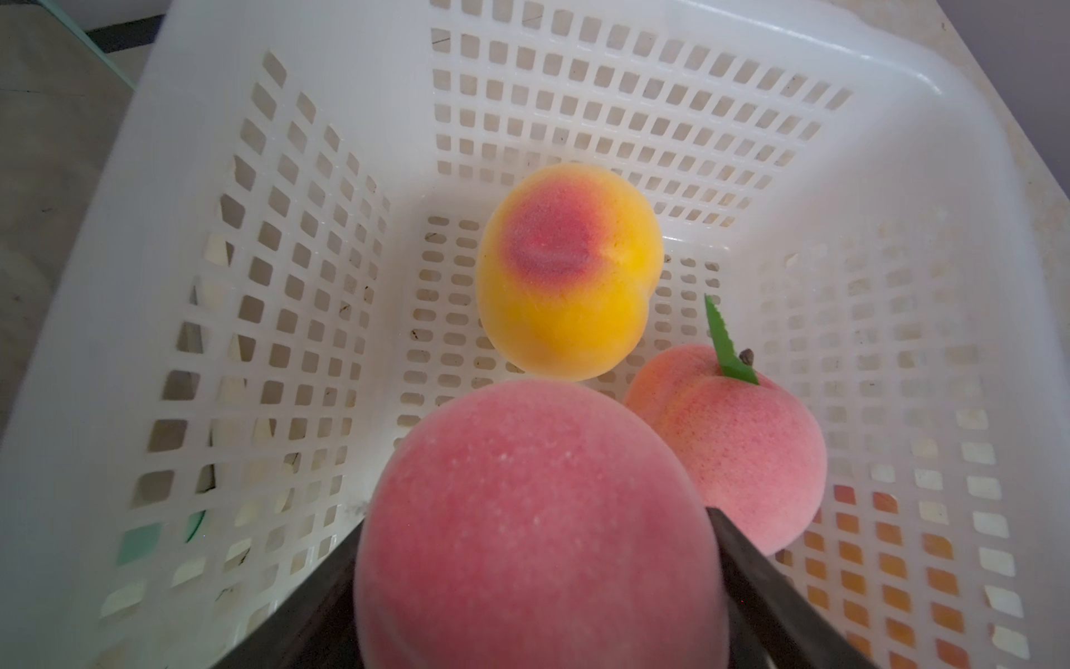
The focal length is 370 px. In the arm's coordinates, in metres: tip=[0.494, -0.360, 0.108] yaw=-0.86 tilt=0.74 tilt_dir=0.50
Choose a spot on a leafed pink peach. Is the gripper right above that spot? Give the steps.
Leafed pink peach: pixel (735, 445)
Where the gripper would land: (538, 533)
Offset right in the image ~ 0.067 m
Offset up in the image ~ 0.019 m
Image right, in the arm's axes = (cos(yaw), sin(yaw)) = (cos(-0.86), sin(-0.86)) = (0.652, -0.758)
Image up, in the arm's axes = (-sin(yaw), cos(yaw)) = (0.758, 0.652)
Move = offset right * image right + offset up * image up = 0.067 * (0.652, -0.758) + 0.019 * (0.758, 0.652) = (0.058, -0.038) m
New position = tip + move = (0.494, -0.360) + (0.058, -0.038) = (0.552, -0.398) m
Length of the move = sqrt(0.058**2 + (-0.038)**2) = 0.069 m
Lined up (within 0.02 m)? 0.069 >= 0.02, so no
